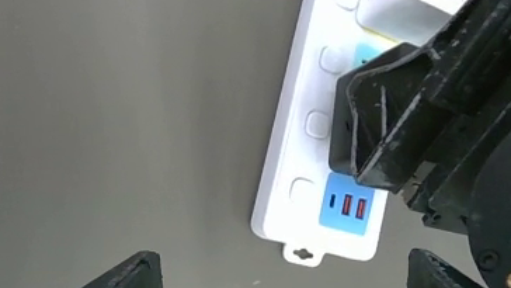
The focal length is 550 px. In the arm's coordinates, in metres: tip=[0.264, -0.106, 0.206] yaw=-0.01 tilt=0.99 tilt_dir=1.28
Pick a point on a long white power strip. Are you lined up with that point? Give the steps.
Long white power strip: pixel (310, 210)
Going straight down, the gripper lands at: (159, 244)
Offset right in the image ~ 0.086 m
Offset up in the image ~ 0.021 m
Image right, in the arm's axes = (cos(yaw), sin(yaw)) = (cos(-0.01), sin(-0.01)) = (1.000, -0.010)
Image up, in the arm's axes = (-sin(yaw), cos(yaw)) = (0.010, 1.000)
Move = offset right * image right + offset up * image up = 0.086 * (1.000, -0.010) + 0.021 * (0.010, 1.000) = (0.086, 0.020) m
New position = tip + move = (0.264, -0.106) + (0.086, 0.020) = (0.350, -0.086) m
Length of the move = sqrt(0.086**2 + 0.020**2) = 0.088 m
Lined up (within 0.02 m)? 0.088 >= 0.02, so no
